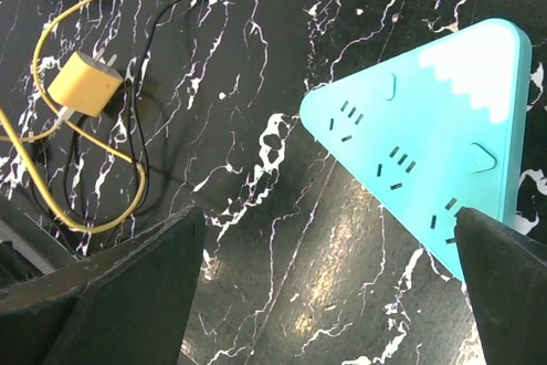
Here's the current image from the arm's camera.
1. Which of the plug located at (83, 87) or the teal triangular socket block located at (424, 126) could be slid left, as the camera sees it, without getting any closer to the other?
The plug
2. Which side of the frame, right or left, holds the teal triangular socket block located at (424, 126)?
Right
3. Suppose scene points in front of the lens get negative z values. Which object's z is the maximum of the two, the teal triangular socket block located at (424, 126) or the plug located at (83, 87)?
The teal triangular socket block
